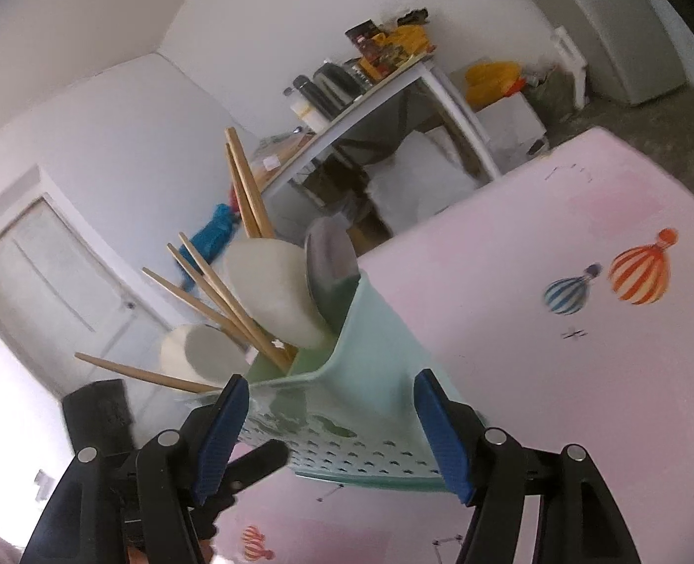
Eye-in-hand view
(1) Who's closer to the camera, pixel (130, 289) or the pink table @ (529, 371)?
A) the pink table @ (529, 371)
B) pixel (130, 289)
Solution: A
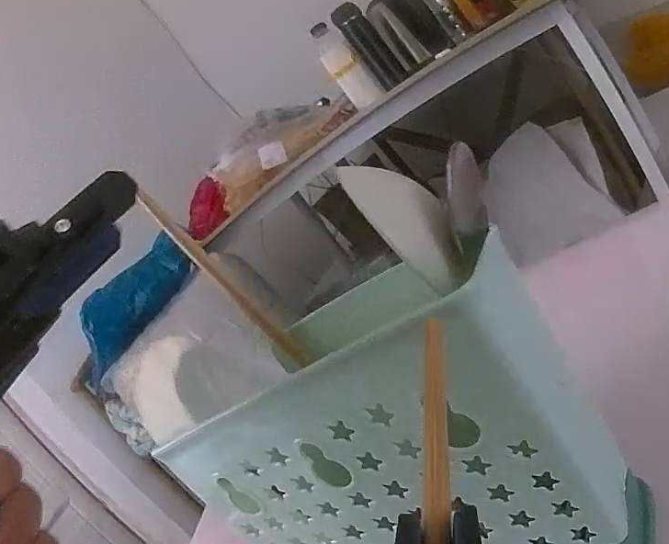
(2) Who's closer to the camera, the white spoon @ (393, 219) or pixel (51, 525)?
A) the white spoon @ (393, 219)
B) pixel (51, 525)
Solution: A
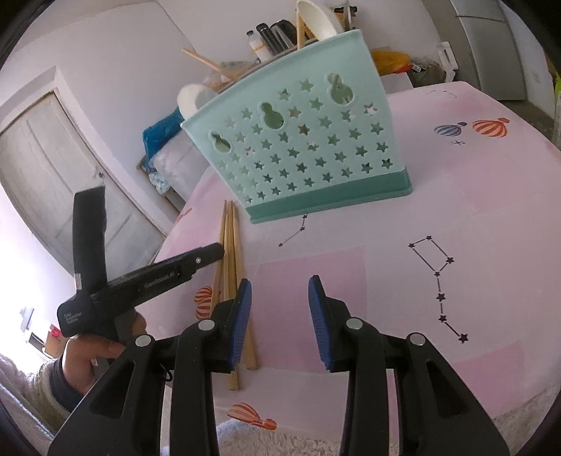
(3) Who's closer to the camera, the holder @ (308, 147) or the chopsticks @ (229, 252)?
A) the holder
B) the chopsticks
Solution: A
